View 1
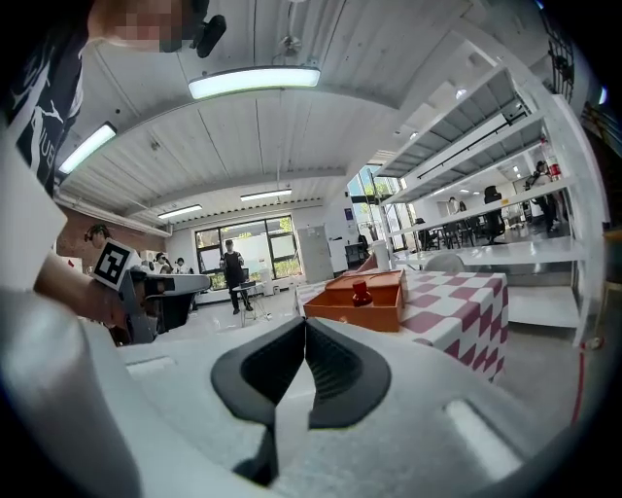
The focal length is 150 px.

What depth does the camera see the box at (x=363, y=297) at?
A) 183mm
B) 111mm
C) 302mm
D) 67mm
C
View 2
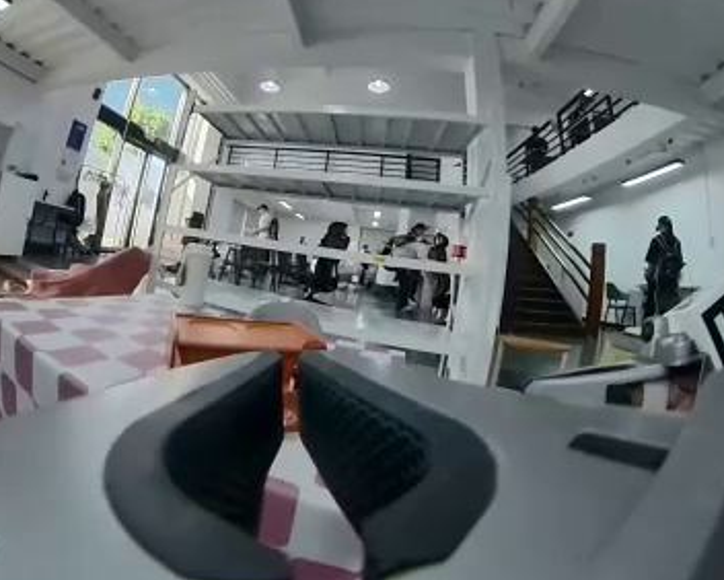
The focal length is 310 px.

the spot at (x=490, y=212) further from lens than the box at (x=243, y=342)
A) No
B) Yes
B
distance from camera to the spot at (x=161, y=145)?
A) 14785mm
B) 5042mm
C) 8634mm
B
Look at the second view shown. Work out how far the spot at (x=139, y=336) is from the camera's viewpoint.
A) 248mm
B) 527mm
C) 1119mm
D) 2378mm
B
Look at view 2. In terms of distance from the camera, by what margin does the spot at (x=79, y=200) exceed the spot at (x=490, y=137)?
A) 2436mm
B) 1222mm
B
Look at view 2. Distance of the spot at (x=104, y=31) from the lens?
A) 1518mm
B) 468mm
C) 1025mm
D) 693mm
A
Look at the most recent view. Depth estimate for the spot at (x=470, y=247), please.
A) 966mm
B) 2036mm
B
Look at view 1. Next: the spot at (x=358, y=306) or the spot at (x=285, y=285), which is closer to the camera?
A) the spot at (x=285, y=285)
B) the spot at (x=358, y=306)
B
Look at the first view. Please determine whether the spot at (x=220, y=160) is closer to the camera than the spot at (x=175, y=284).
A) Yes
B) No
B
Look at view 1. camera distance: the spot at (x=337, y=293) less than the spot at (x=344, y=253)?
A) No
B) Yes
B
